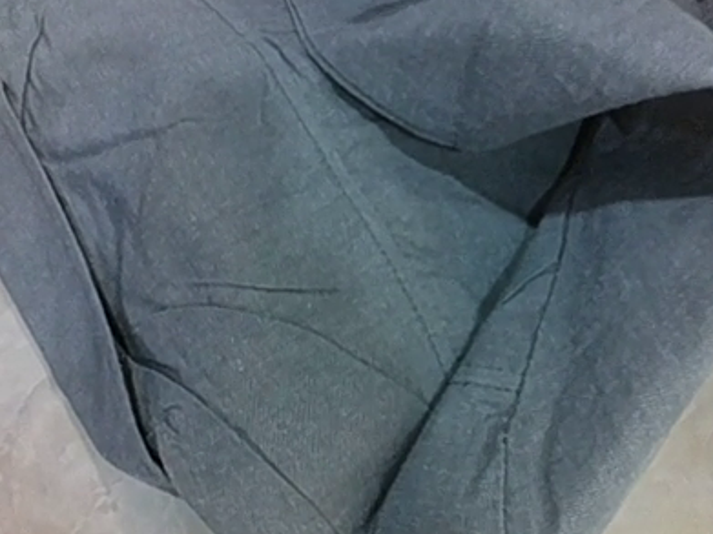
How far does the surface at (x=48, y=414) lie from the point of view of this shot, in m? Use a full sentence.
The distance between the lens and the surface at (x=48, y=414) is 0.194 metres.
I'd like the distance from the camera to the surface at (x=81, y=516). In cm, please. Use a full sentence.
Measured from the camera, the surface at (x=81, y=516) is 18.3 centimetres away.
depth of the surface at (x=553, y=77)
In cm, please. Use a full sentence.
The depth of the surface at (x=553, y=77) is 14.8 centimetres.
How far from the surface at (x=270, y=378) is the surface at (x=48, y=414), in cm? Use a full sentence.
Measured in 3D, the distance from the surface at (x=48, y=414) to the surface at (x=270, y=378) is 9.3 centimetres.
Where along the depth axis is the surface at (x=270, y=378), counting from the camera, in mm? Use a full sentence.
The camera is separated from the surface at (x=270, y=378) by 162 millimetres.
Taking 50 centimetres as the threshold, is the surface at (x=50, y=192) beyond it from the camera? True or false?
false
